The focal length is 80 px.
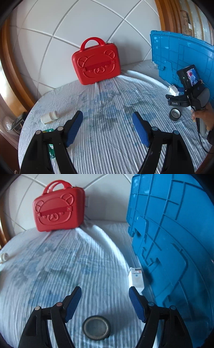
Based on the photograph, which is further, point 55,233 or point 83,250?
point 55,233

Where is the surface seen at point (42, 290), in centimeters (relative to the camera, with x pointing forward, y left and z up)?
(16.8, 17.1, -6.7)

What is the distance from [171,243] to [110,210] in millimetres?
538

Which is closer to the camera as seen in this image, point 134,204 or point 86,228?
point 134,204

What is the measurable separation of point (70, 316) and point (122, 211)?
640 mm

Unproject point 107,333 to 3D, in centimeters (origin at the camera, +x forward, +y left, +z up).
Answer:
(11.7, -0.3, -12.9)

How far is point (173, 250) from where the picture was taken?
0.283ft

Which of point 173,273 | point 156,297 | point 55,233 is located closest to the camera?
point 173,273

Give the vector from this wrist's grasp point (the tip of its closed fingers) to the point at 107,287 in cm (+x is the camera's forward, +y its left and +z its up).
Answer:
(7.3, -0.4, -1.9)

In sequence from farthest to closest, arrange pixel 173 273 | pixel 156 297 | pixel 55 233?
pixel 55 233
pixel 156 297
pixel 173 273

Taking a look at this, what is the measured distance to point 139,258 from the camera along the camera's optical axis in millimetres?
274

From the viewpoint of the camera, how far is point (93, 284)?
8.03 inches

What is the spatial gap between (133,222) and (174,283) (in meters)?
0.200

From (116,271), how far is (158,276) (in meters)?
0.119

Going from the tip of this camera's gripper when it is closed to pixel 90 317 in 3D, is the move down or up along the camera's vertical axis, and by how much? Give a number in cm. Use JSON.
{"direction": "down", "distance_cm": 6.5}

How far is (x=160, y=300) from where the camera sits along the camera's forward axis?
0.154 metres

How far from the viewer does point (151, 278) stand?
0.204 m

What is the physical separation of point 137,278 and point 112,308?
0.092 meters

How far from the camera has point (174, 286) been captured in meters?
0.085

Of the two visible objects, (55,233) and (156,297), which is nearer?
(156,297)

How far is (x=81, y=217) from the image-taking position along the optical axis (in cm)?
35.3

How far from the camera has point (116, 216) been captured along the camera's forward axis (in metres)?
0.526

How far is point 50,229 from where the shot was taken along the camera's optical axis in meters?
0.348

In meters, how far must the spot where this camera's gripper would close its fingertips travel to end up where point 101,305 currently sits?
0.068

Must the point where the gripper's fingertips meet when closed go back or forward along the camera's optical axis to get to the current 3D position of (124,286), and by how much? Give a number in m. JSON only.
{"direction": "forward", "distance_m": 0.079}

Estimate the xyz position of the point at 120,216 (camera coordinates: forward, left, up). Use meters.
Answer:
(0.527, -0.117, 0.365)

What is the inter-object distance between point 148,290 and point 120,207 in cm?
55.2
